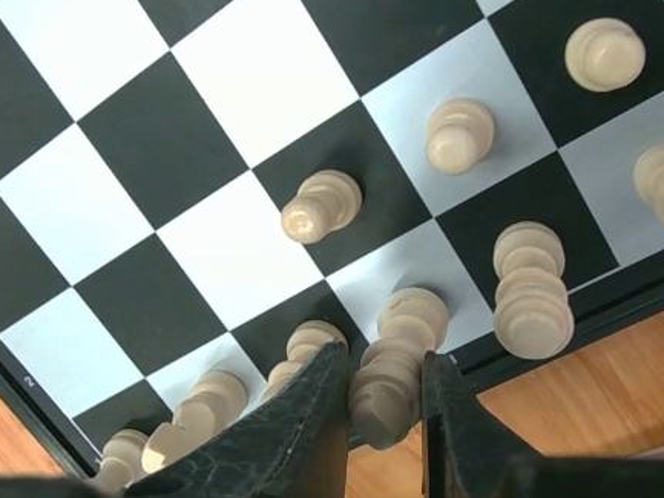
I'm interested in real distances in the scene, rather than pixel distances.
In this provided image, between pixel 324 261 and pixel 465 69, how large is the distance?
0.06 metres

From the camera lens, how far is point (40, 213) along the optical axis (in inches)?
7.95

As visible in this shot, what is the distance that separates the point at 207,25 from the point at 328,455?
12.2 centimetres

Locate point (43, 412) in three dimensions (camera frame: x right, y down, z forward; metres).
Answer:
(-0.095, 0.055, 0.230)

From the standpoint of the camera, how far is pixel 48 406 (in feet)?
0.75

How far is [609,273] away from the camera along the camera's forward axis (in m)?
0.16

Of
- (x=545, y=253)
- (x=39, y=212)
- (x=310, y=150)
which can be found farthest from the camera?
(x=39, y=212)

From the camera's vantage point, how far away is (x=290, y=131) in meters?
0.17

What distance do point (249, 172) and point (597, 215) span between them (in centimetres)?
9.1

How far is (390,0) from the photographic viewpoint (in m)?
0.16

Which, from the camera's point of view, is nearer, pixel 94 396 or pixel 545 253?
pixel 545 253

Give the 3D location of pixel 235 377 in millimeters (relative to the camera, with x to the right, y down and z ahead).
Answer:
(-29, 39, 203)

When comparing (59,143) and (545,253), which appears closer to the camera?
(545,253)

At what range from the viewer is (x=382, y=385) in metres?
0.12

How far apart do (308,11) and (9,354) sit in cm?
14.8

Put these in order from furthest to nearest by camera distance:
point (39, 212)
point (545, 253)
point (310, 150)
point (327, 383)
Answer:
point (39, 212), point (310, 150), point (545, 253), point (327, 383)

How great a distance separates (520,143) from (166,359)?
0.12m

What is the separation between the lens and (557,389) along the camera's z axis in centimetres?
20.0

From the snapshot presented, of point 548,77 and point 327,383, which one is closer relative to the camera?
point 327,383

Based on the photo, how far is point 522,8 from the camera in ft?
0.49

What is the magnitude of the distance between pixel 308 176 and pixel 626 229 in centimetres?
8.3

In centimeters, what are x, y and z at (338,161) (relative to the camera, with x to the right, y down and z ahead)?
(0.2, -2.2, 17.3)

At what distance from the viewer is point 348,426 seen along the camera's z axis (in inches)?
3.79
